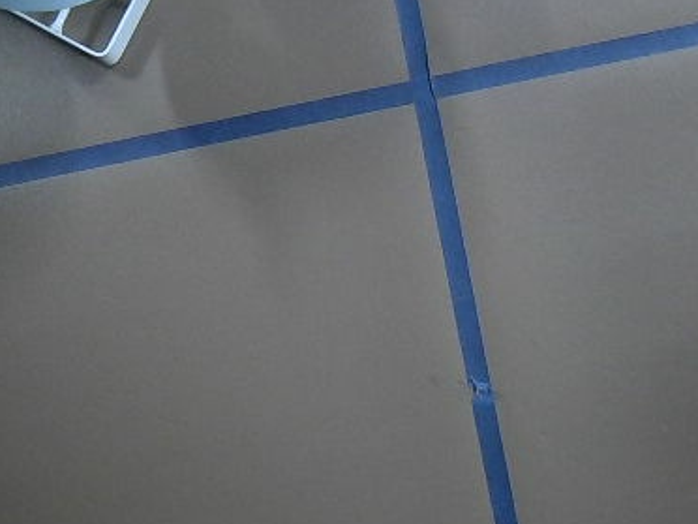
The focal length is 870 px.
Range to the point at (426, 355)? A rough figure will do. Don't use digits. three hundred seventy-eight millimetres
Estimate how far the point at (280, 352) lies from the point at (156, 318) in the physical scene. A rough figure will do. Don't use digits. fifty-seven millimetres
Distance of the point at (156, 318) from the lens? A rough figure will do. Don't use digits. three hundred eighty-four millimetres
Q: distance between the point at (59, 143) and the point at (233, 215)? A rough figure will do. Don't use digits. eighty-three millimetres
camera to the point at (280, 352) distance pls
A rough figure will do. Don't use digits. three hundred eighty-one millimetres
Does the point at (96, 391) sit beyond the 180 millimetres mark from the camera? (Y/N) Y
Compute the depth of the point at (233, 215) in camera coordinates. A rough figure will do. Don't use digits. three hundred eighty-five millimetres
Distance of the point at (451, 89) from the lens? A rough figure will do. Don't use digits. three hundred eighty-four millimetres
